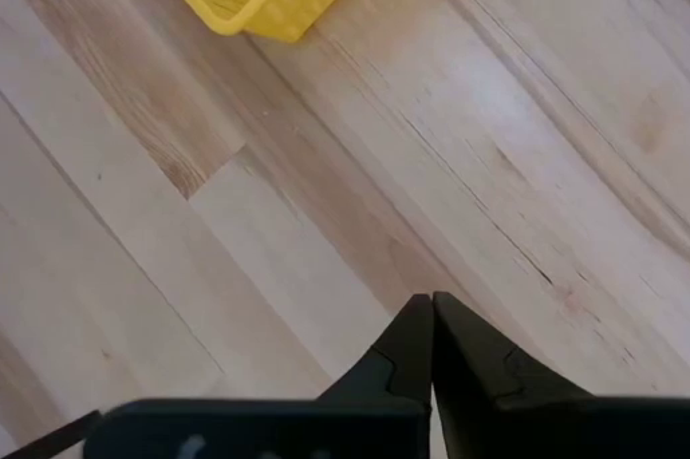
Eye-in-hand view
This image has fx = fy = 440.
Prompt: How long is a straight line from the fingertips to the yellow basket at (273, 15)?
a) 27 centimeters
b) 3 centimeters
c) 13 centimeters
d) 6 centimeters
Response: c

